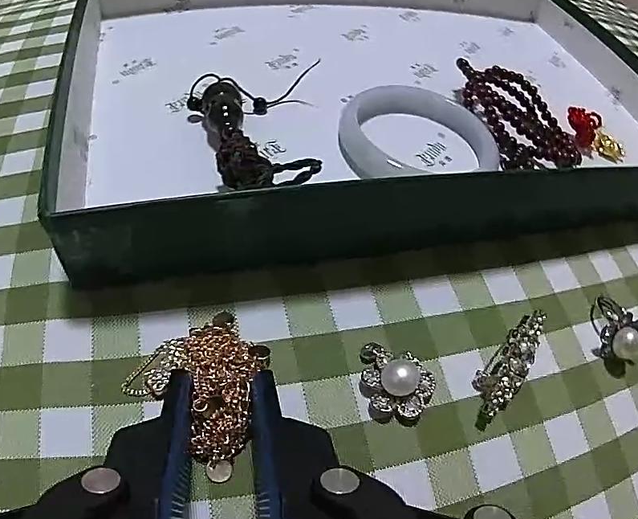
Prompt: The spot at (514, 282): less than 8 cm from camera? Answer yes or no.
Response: no

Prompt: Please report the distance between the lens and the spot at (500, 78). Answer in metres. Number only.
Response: 0.224

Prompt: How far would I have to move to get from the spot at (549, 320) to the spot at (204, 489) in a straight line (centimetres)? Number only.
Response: 12.6

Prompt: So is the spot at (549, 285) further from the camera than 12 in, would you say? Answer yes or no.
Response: no

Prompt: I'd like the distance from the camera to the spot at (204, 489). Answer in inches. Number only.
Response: 4.4

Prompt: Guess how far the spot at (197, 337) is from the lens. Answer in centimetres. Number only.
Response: 13.5

